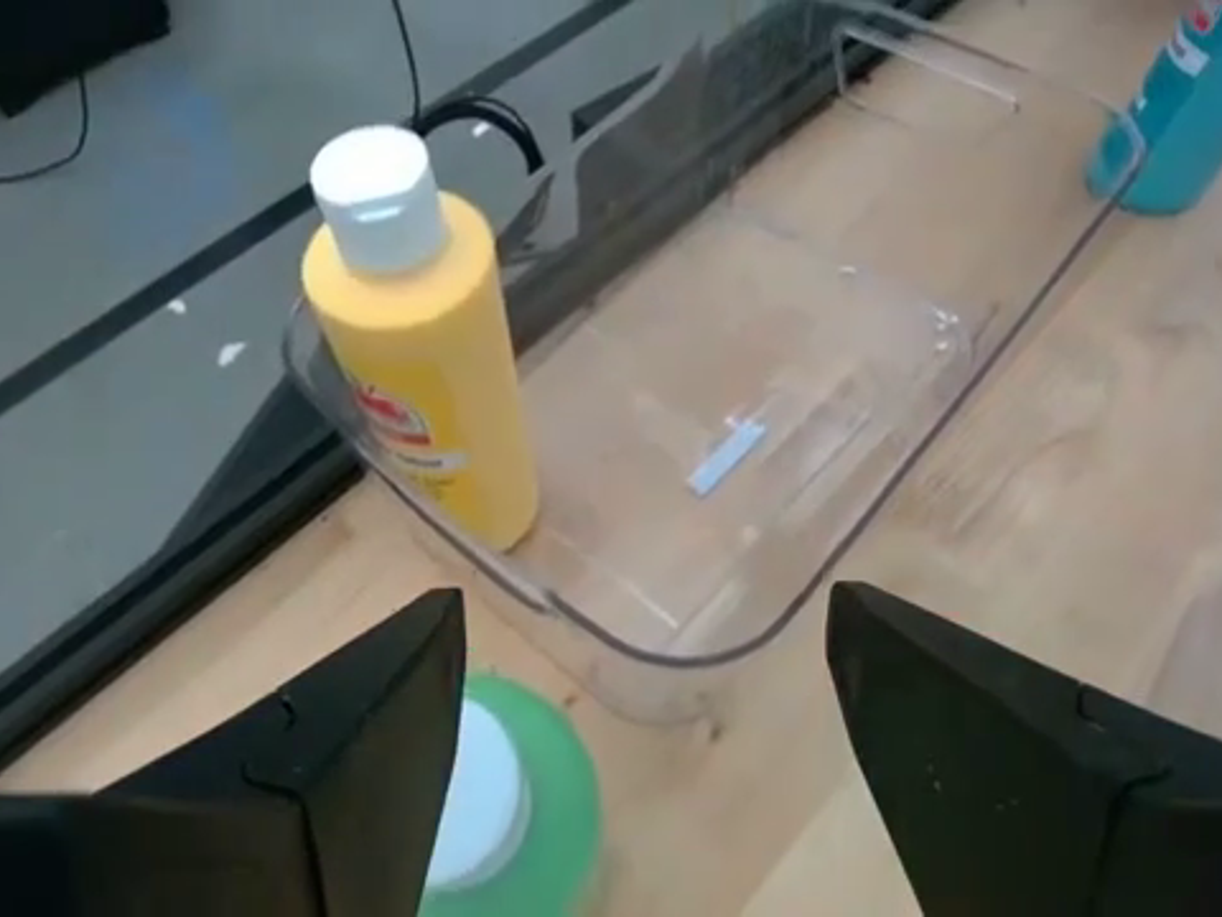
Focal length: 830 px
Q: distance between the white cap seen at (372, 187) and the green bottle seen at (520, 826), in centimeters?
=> 14 cm.
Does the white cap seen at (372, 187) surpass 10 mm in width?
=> Yep.
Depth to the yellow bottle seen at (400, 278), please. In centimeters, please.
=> 20 cm.
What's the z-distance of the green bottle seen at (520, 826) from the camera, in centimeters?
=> 12 cm.
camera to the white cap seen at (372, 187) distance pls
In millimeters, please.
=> 188 mm.
